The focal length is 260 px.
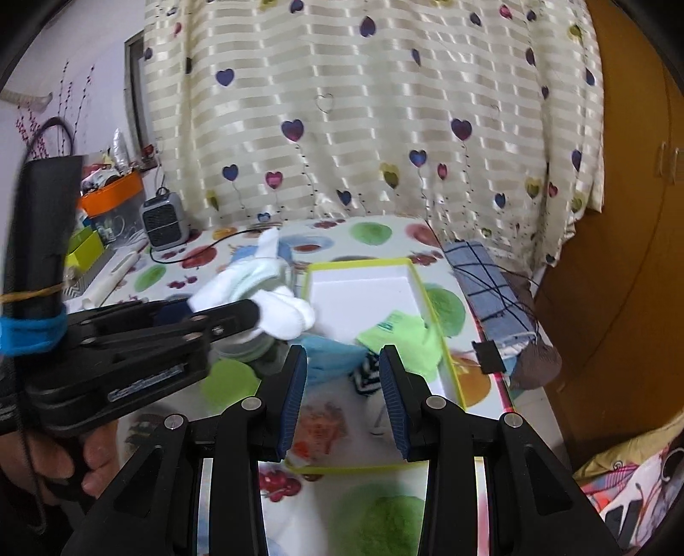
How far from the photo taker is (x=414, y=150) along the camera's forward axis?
56.9 centimetres

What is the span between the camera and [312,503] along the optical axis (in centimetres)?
16.3

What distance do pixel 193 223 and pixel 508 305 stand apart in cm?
89.7

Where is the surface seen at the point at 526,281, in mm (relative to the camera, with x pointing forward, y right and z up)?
(669, 578, 17)

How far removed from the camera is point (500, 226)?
0.706 metres

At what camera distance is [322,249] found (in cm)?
48.4

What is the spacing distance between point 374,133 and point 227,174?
40.1cm

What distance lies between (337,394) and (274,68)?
2.352 ft

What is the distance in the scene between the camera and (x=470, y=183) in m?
0.659

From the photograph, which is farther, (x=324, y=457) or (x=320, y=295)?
(x=320, y=295)

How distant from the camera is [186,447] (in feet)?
0.181

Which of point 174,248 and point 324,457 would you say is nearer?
point 324,457

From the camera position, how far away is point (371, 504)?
159 millimetres

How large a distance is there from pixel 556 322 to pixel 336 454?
100.2 centimetres

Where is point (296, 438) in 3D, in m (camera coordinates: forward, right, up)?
(0.177, -0.033, -0.116)

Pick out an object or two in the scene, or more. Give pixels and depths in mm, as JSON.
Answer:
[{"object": "small grey heater", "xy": [165, 222], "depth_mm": 515}, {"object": "box", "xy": [364, 291], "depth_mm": 375}, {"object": "green cloth", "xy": [402, 333], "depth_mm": 287}, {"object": "blue checked cloth", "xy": [492, 291], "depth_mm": 608}, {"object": "fruit-print tablecloth", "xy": [376, 233], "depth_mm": 516}]

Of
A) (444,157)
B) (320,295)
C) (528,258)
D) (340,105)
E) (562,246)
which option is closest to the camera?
(320,295)

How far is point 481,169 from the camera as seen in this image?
2.031 feet
